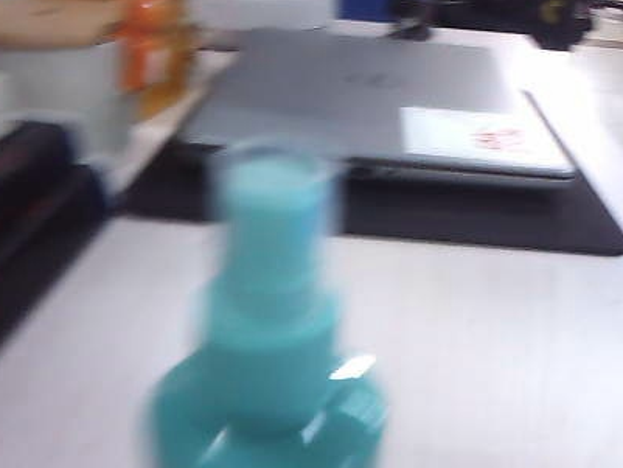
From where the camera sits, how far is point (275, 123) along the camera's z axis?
1.422 ft

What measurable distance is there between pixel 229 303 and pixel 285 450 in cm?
2.7

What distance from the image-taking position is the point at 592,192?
0.414 m

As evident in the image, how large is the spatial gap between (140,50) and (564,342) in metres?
0.265

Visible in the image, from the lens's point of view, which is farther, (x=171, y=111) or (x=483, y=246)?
(x=171, y=111)

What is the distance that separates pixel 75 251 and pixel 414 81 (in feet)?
0.994

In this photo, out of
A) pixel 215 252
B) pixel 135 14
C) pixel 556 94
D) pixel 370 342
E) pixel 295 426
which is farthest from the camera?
pixel 556 94

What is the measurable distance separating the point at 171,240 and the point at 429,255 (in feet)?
0.407

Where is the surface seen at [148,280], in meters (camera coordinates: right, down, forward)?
(-0.070, 0.020, 0.309)

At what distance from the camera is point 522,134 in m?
0.435

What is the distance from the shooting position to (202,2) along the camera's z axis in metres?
0.656

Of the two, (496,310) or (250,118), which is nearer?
(496,310)

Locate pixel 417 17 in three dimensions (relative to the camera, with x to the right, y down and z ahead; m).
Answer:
(0.107, -0.216, 0.720)

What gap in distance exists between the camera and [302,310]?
0.372 ft

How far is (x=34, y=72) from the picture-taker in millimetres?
370

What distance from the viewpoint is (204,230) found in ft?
1.155

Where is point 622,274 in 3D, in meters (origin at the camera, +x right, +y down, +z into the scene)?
(0.150, 0.019, 0.331)

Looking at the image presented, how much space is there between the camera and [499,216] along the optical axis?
1.234 ft

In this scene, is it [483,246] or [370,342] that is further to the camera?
[483,246]

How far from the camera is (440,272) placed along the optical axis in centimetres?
32.6

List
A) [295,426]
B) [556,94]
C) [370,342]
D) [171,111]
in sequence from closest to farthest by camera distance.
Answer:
[295,426]
[370,342]
[171,111]
[556,94]

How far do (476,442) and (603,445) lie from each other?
0.142 feet
